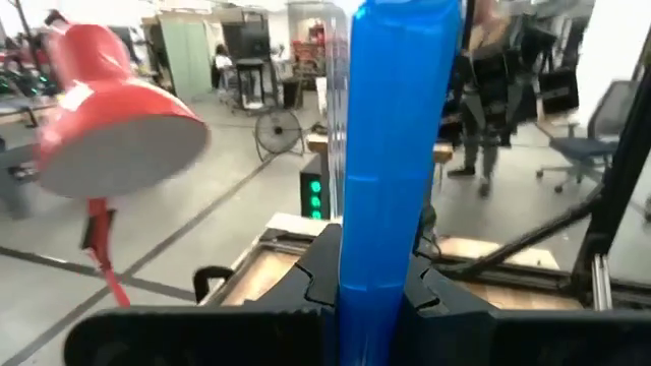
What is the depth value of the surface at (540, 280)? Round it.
approx. 72 cm

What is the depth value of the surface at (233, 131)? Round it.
approx. 505 cm

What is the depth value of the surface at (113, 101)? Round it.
approx. 23 cm

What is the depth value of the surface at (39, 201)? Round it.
approx. 305 cm

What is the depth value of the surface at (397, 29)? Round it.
approx. 5 cm

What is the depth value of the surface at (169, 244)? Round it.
approx. 242 cm

